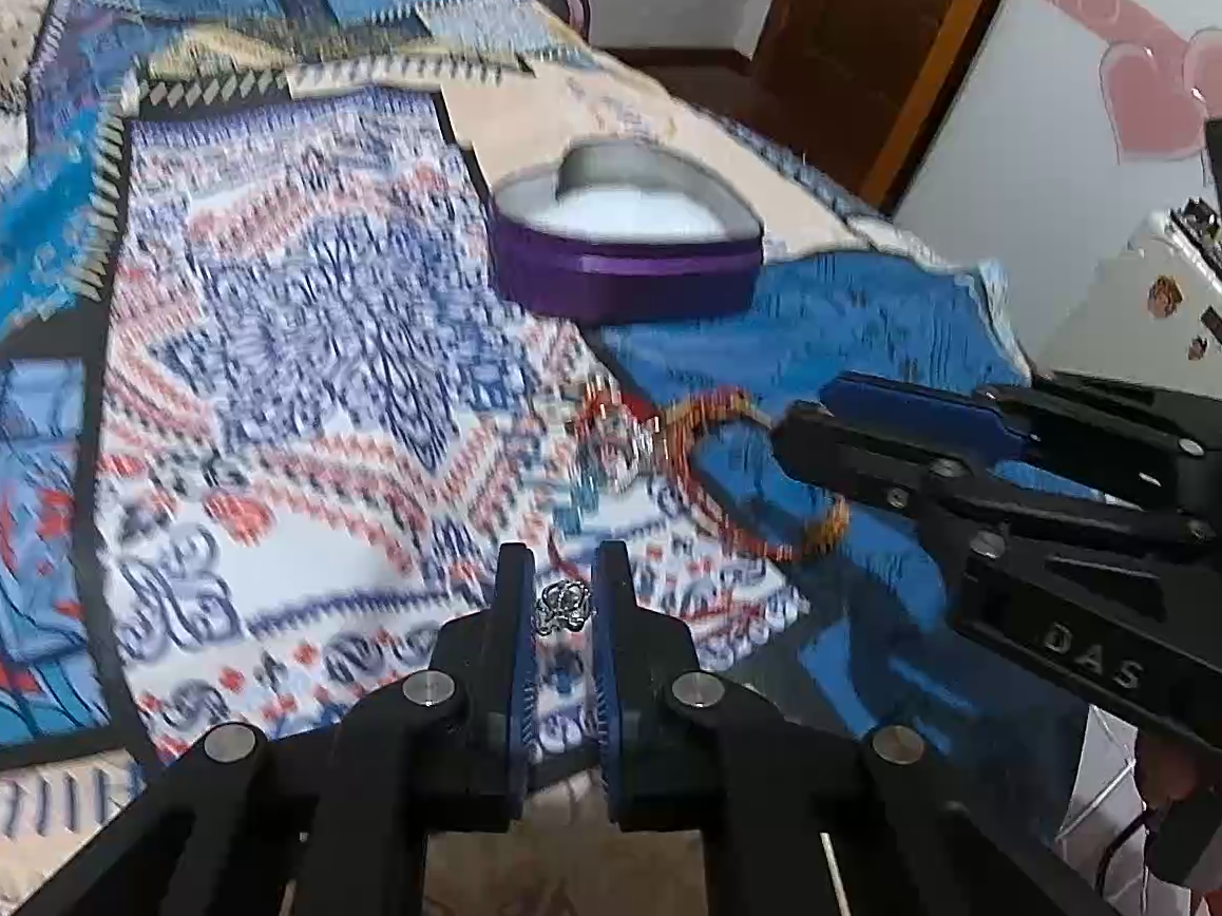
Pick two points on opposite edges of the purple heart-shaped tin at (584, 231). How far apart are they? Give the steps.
Actual span ≈ 10.0 cm
Opposite edges: (487, 236), (762, 224)
Span in the image = √((762 − 487)² + (236 − 224)²) = 275 px
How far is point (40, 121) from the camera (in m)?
0.324
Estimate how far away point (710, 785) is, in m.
0.065
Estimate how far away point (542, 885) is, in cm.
9.5
